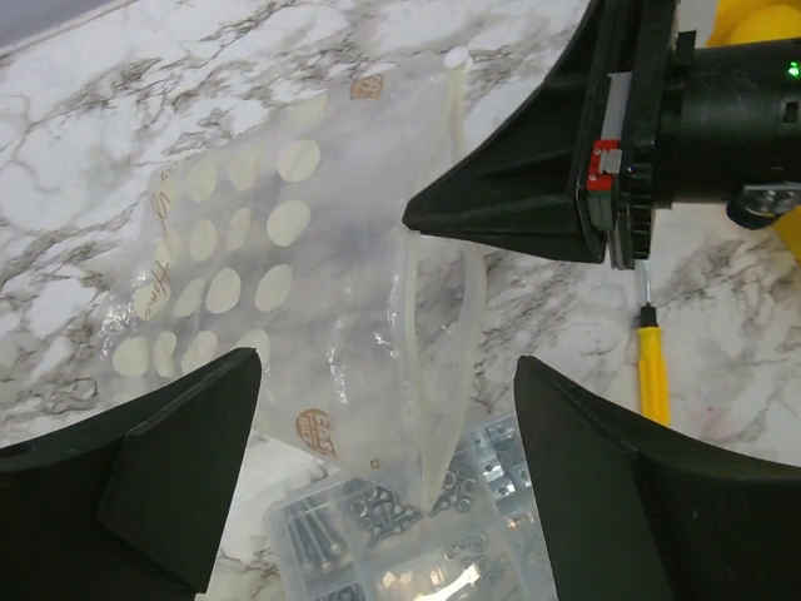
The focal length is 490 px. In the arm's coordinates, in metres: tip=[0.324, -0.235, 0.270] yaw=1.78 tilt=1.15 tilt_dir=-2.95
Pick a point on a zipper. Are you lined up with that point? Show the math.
Zipper: at (408, 313)
Spot straight below the gripper: (384, 390)
Gap right in the picture ≈ 0.010 m
Gap up in the picture ≈ 0.033 m
Picture right, in the arm's axes = (cos(yaw), sin(yaw)) = (cos(1.78), sin(1.78)) = (-0.208, 0.978)
Picture up, in the arm's axes = (-sin(yaw), cos(yaw)) = (-0.978, -0.208)
Move = gap right * picture right + gap up * picture up = 0.010 * (-0.208, 0.978) + 0.033 * (-0.978, -0.208) = (-0.034, 0.003) m
New position = tip + move = (0.324, -0.235) + (-0.034, 0.003) = (0.290, -0.232) m
Distance to move = sqrt((-0.034)^2 + 0.003^2) = 0.034 m
Lined up (within 0.02 m)? 0.034 >= 0.02, so no
